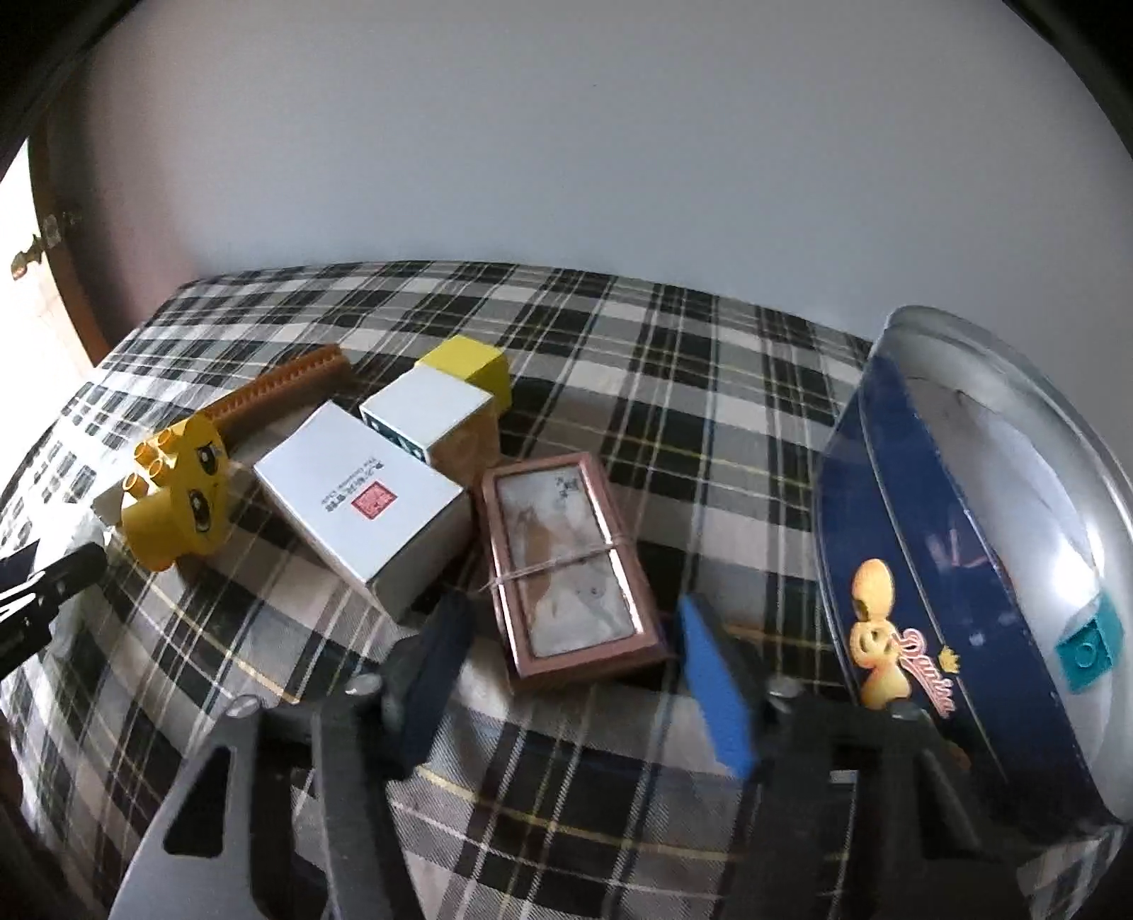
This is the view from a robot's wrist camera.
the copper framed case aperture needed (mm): 41
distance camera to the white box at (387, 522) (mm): 114
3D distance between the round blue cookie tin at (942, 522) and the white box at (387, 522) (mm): 148
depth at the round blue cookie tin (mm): 78
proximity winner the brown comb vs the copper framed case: copper framed case
